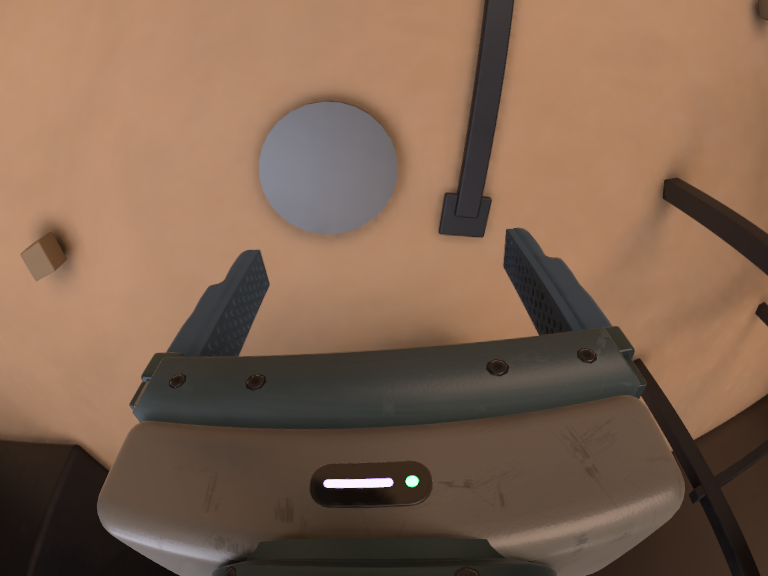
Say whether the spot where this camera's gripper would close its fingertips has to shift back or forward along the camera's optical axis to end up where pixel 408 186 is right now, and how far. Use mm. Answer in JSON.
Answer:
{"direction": "forward", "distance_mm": 215}

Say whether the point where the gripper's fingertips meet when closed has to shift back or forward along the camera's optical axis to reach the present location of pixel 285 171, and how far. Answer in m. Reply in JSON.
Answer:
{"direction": "forward", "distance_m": 0.180}

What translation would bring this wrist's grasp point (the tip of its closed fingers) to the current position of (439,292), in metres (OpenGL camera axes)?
(0.071, -0.020, -0.295)

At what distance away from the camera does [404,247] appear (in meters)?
0.420

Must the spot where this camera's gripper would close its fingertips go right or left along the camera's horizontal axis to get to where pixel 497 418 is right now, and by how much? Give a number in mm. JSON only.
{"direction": "right", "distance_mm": 21}

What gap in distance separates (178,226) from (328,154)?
20.4 centimetres

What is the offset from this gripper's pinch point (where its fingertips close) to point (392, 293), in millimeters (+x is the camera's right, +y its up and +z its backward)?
(11, -21, -291)

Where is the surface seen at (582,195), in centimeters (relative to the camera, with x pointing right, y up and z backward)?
(24.2, 11.3, -39.1)

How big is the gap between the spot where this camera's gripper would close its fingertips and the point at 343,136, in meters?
0.214

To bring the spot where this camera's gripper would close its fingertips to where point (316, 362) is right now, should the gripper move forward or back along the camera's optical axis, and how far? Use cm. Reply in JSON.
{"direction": "back", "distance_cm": 8.7}

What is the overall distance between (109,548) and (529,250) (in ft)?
3.827

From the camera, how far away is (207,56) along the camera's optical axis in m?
0.282

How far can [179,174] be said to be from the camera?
348 mm

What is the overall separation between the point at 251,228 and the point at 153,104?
0.184m

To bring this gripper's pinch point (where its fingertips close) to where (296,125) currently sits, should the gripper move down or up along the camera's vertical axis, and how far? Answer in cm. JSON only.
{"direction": "up", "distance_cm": 14.1}

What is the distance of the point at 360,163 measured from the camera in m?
0.344

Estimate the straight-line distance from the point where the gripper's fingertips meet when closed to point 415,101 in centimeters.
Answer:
23.9

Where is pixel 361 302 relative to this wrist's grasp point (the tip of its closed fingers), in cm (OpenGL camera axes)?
(-2.8, -3.2, -29.6)

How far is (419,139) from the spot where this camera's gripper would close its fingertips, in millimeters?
235

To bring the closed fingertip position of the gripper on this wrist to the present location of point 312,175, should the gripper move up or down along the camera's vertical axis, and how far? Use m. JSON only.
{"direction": "up", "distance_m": 0.098}
